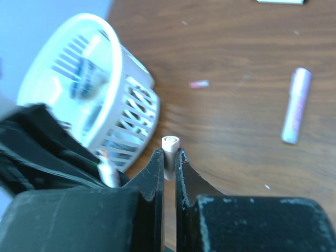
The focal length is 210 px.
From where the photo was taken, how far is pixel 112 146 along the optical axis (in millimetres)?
416

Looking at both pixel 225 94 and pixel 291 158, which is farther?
pixel 225 94

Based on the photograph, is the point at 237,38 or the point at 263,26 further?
the point at 237,38

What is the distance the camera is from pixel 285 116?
330 mm

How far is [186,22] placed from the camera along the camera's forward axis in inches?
20.38

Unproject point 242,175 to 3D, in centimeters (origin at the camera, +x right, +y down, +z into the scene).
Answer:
(11.7, 7.7, 34.4)

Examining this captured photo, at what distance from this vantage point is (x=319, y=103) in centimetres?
30.9

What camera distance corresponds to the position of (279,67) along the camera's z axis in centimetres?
35.7

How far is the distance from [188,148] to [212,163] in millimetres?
59

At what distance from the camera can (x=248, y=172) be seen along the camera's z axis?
1.114 ft

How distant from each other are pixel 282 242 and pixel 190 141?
1.274 feet

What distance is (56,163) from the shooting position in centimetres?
18.5

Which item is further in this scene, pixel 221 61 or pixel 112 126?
pixel 221 61

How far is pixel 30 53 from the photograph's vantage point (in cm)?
62.6

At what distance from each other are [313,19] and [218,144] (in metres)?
0.27

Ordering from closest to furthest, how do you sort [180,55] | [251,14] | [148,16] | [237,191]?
[237,191] → [251,14] → [180,55] → [148,16]

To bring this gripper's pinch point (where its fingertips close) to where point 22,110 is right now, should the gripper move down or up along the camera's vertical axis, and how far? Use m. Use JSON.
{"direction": "up", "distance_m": 0.036}

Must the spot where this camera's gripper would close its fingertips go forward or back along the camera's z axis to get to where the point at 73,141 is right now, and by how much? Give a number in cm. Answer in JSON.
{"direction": "forward", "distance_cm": 6.0}

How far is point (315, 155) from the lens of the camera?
29.4cm

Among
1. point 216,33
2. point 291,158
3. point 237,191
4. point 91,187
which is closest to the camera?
point 91,187

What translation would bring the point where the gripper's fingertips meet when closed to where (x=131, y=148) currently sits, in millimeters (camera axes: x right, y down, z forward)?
(-85, 21, 288)

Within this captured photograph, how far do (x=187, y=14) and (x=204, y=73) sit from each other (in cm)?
19.4

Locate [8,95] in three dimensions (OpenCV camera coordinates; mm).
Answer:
(-483, -100, 600)

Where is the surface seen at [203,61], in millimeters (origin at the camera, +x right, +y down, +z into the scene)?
(69, -149, 454)

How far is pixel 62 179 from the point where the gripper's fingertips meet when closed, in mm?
116

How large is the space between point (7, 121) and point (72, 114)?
1.542 feet

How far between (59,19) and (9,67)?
0.22m
